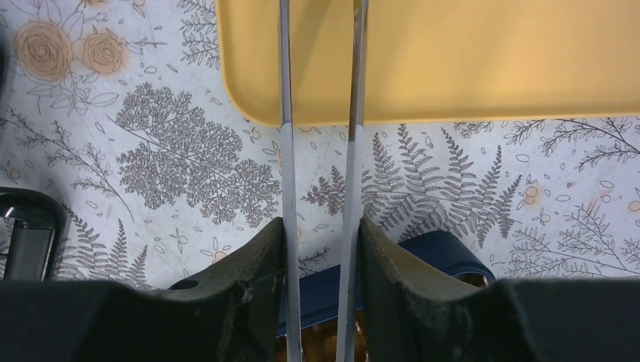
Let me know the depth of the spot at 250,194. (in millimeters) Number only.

242

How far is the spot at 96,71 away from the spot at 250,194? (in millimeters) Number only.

136

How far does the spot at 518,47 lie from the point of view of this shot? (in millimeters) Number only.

215

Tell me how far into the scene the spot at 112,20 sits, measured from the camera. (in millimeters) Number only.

217

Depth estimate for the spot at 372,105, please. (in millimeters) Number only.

224

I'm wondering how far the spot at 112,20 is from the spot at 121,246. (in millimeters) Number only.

164

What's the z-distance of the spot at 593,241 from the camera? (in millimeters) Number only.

247

